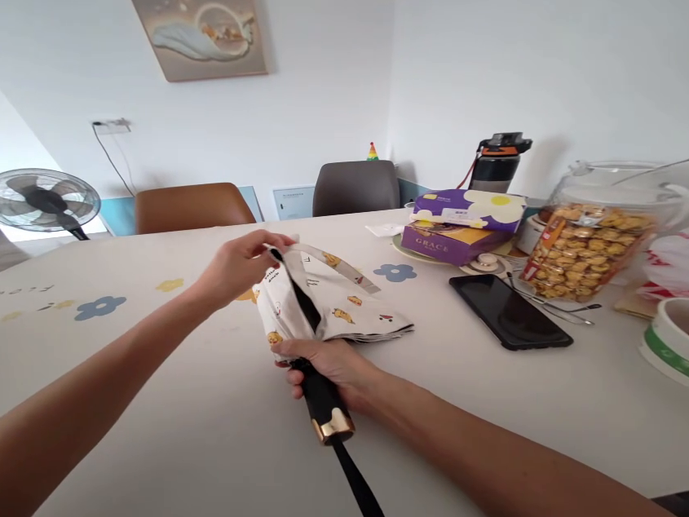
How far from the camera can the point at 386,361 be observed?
310 millimetres

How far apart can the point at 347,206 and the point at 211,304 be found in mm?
1189

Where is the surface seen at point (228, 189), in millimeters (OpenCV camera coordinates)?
(-469, -370, 978)

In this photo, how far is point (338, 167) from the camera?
126.9 cm

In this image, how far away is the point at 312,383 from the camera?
239 mm

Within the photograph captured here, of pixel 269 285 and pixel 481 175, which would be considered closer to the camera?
pixel 269 285

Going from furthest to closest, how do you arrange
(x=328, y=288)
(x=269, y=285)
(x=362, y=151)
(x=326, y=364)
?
(x=362, y=151) → (x=328, y=288) → (x=269, y=285) → (x=326, y=364)

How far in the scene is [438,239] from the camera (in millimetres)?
476

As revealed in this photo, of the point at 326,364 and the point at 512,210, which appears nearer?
the point at 326,364

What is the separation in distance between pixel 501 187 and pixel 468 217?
244 mm

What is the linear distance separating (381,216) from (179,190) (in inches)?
29.93

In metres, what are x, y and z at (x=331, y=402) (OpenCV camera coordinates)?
(-0.012, 0.165, 0.221)

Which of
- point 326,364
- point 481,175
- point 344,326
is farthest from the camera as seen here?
point 481,175

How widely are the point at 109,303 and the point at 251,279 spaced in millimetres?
403

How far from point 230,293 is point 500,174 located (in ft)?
2.16

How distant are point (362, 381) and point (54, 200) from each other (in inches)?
74.75

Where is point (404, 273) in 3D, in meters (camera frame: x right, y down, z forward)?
(0.113, 0.038, 0.502)

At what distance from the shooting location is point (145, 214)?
85.4 centimetres

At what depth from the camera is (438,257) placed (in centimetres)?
49.3

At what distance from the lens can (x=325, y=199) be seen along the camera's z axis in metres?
1.34

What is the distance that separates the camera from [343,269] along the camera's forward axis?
33.1 centimetres

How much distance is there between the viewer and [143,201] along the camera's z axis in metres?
0.85

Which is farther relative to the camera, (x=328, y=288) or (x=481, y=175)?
(x=481, y=175)
